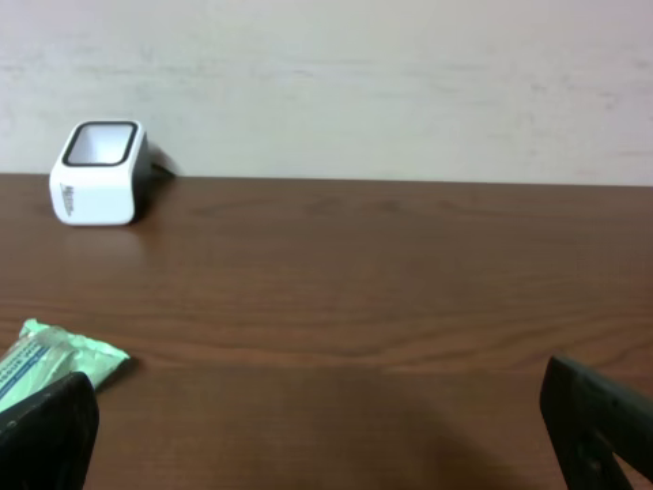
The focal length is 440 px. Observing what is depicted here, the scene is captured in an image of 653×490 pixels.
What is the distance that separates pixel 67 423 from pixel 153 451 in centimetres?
19.8

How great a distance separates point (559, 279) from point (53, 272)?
47.7 cm

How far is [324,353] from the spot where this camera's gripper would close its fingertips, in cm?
23.9

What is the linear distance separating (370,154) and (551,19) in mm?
258

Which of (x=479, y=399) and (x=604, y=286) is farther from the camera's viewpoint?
(x=604, y=286)

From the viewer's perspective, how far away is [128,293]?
1.252ft

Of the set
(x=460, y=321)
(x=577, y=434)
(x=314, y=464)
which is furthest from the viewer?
(x=460, y=321)

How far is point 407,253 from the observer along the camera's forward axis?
1.487 ft

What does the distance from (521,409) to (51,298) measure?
1.244ft

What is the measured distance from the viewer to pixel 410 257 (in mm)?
446

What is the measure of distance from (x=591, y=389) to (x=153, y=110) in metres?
0.585

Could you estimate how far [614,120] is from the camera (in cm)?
57.9

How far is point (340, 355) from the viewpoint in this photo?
0.328 meters

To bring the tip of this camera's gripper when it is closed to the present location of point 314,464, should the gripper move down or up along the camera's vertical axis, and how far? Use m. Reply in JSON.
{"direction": "down", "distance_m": 0.092}

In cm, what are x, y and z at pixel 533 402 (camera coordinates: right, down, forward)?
(13.8, 10.5, 29.9)

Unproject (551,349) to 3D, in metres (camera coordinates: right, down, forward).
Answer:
(0.172, 0.080, 0.343)

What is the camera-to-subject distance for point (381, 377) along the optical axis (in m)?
0.311

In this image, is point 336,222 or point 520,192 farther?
point 520,192

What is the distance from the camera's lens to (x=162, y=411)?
0.279 meters

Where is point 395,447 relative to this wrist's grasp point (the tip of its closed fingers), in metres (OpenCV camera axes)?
(0.045, 0.087, 0.171)

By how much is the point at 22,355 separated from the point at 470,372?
11.58 inches

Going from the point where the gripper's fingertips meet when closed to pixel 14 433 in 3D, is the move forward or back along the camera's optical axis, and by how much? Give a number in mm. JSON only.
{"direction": "back", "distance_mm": 24}

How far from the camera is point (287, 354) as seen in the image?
327 mm

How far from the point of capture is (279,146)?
585mm

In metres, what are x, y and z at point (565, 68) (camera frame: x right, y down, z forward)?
(0.291, -0.215, 0.546)

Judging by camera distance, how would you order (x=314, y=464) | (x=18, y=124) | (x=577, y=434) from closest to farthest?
(x=577, y=434), (x=314, y=464), (x=18, y=124)

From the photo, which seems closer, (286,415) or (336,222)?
(286,415)
